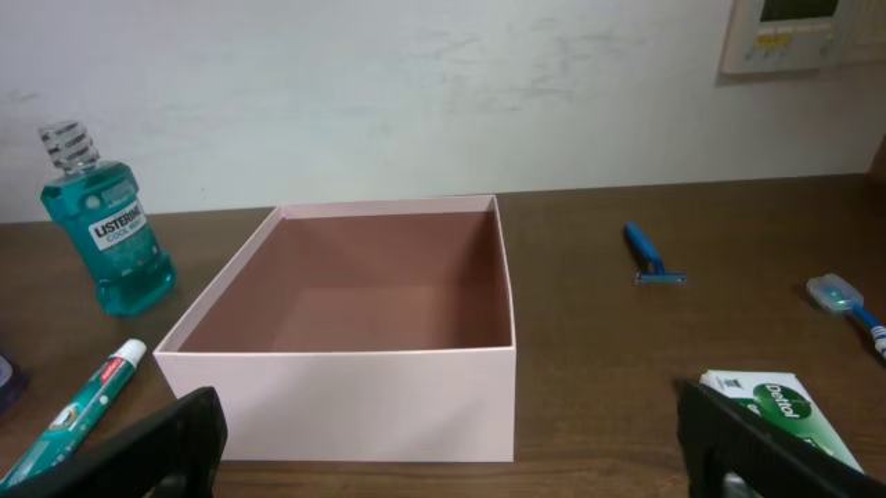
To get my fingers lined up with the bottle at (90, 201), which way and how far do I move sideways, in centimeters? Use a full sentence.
Lining my fingers up with the bottle at (90, 201) takes a sideways move of 30.1 cm left.

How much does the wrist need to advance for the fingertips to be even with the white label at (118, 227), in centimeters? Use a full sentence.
The approach-axis offset between the TCP and the white label at (118, 227) is 29.9 cm.

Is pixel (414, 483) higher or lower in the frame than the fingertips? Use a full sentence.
In the frame, pixel (414, 483) appears lower than the fingertips.

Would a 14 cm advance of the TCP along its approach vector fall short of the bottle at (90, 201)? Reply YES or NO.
YES

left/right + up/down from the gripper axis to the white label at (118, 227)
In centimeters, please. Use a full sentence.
The sideways and vertical offset from the gripper's axis to the white label at (118, 227) is 29.1 cm left and 7.9 cm down.

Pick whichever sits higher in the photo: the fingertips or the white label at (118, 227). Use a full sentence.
The white label at (118, 227) is higher in the photo.

